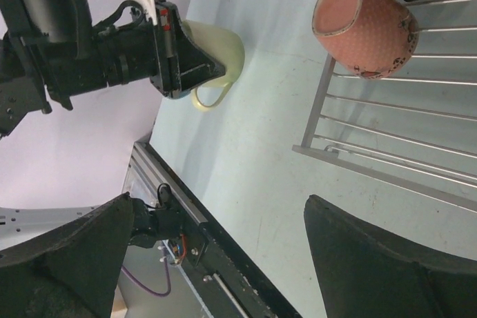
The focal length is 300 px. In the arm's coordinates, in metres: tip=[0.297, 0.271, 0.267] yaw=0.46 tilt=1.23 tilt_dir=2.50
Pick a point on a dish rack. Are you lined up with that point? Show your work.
Dish rack: pixel (437, 153)
Where the gripper would land, going straight down: (408, 198)
Gap right in the picture ~ 0.029 m
Gap up in the picture ~ 0.046 m
Picture right, in the arm's axes = (cos(yaw), sin(yaw)) = (cos(0.46), sin(0.46)) = (0.896, 0.444)
Picture up, in the arm's axes = (-sin(yaw), cos(yaw)) = (-0.444, 0.896)
Move = gap right * picture right + gap up * picture up = 0.029 * (0.896, 0.444) + 0.046 * (-0.444, 0.896) = (0.006, 0.054) m
Goal = tip + move = (0.297, 0.271) + (0.006, 0.054) = (0.303, 0.325) m
Length of the move = sqrt(0.006**2 + 0.054**2) = 0.054 m
Lined up (within 0.02 m)? 0.054 >= 0.02, so no
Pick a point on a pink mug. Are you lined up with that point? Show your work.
Pink mug: pixel (364, 29)
Where the gripper would land, going straight down: (408, 198)
Gap right in the picture ~ 0.019 m (measured parallel to the ground, though from here the point appears left of the landing spot)
Gap up in the picture ~ 0.132 m
Picture right, in the arm's axes = (cos(yaw), sin(yaw)) = (cos(0.46), sin(0.46)) = (0.896, 0.444)
Picture up, in the arm's axes = (-sin(yaw), cos(yaw)) = (-0.444, 0.896)
Move = gap right * picture right + gap up * picture up = 0.019 * (0.896, 0.444) + 0.132 * (-0.444, 0.896) = (-0.042, 0.127) m
Goal = tip + move = (0.297, 0.271) + (-0.042, 0.127) = (0.255, 0.398) m
Length of the move = sqrt((-0.042)**2 + 0.127**2) = 0.134 m
Lined up (within 0.02 m)? 0.134 >= 0.02, so no
